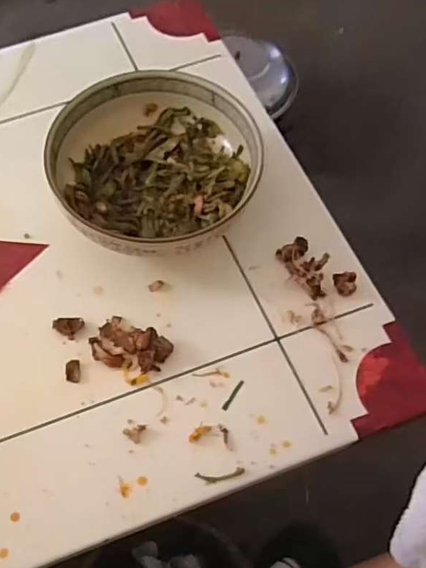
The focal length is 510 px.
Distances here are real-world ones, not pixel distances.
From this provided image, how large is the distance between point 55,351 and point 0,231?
0.165m

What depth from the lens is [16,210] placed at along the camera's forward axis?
1.922 ft

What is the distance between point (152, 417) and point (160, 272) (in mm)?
165

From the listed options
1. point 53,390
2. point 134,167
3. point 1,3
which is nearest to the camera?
point 53,390

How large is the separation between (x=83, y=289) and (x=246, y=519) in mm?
528

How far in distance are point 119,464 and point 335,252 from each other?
12.54 inches

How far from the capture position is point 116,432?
1.539 ft

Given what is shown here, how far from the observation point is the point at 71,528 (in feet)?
1.384

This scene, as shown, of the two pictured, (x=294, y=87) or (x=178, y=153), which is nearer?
(x=178, y=153)

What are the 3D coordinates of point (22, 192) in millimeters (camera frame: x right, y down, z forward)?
(-222, -103, 595)

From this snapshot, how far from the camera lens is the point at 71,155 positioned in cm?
59.6

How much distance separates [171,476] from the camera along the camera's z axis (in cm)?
45.6

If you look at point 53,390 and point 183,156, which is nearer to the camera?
point 53,390

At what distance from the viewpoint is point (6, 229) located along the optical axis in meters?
0.574

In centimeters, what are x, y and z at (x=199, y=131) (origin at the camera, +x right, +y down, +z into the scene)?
(-2.0, -16.8, 63.4)

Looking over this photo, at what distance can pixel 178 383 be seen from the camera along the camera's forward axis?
1.656 feet

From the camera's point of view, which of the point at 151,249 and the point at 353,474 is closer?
the point at 151,249

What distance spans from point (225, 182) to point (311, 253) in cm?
11.9

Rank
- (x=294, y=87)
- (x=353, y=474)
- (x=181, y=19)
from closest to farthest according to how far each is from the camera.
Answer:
(x=181, y=19), (x=353, y=474), (x=294, y=87)

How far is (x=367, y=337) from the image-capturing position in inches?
21.79

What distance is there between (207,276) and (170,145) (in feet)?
0.521

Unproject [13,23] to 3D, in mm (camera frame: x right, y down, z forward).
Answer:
(-504, -629, 1354)

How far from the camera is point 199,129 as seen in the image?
63.5cm
